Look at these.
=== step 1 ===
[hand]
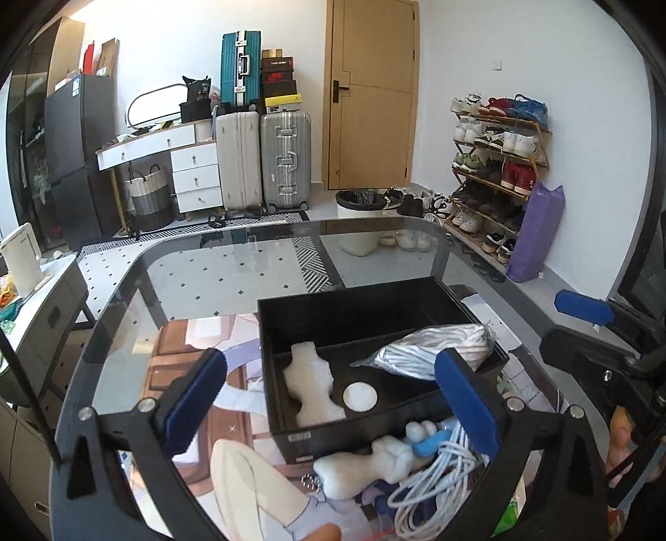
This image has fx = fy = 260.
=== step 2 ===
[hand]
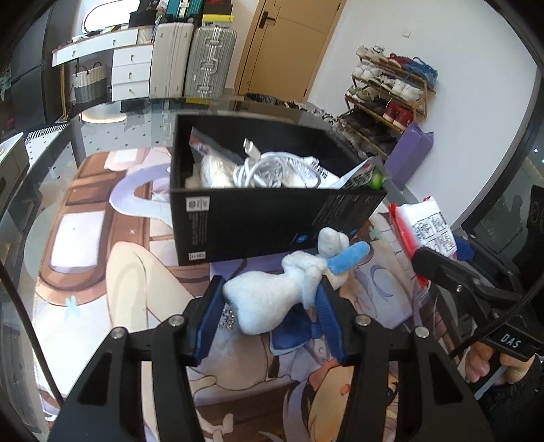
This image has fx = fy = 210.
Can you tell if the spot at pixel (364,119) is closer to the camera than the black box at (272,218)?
Nope.
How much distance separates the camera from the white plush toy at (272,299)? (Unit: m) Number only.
0.11
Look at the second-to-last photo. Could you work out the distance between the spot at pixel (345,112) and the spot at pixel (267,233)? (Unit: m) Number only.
1.99
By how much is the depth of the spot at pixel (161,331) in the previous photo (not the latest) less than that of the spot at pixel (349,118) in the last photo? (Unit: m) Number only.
1.25
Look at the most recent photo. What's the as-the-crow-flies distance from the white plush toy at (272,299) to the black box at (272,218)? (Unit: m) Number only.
0.05
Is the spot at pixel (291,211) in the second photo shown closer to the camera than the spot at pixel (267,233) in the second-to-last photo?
Yep.
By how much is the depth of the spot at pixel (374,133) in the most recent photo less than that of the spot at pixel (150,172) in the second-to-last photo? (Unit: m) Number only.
0.27
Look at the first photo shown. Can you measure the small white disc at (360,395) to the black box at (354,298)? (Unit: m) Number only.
0.09
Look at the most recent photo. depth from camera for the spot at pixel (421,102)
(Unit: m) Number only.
0.95
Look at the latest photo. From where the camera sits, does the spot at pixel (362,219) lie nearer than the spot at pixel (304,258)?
Nope.
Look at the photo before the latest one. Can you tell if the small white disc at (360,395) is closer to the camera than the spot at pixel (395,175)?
Yep.
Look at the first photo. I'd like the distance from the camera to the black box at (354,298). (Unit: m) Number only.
0.23
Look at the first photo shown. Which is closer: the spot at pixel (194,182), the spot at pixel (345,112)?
spot at pixel (194,182)
